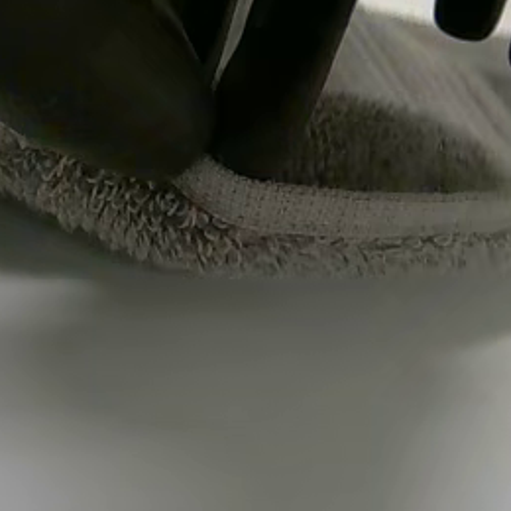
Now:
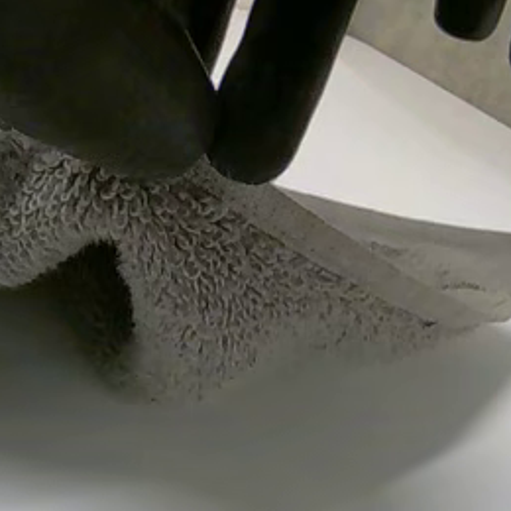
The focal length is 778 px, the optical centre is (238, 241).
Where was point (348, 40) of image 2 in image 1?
out of view
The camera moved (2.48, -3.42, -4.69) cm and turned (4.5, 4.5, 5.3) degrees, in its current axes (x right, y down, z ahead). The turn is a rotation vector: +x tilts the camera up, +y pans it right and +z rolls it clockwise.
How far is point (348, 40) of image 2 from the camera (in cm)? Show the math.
Match in image 1: out of view, so can't triangulate
Depth ≈ 92.5 cm
